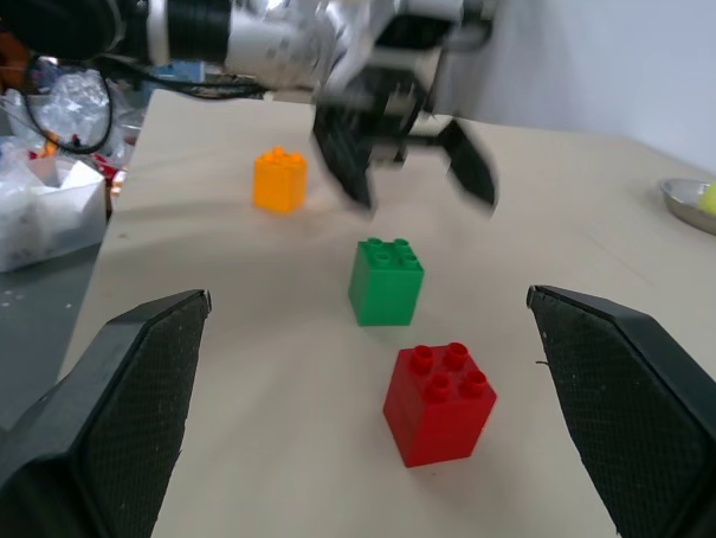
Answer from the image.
[request] Can you see the red cube? Answer in JSON.
[reply] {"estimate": true}
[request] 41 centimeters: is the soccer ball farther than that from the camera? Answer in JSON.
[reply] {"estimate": null}
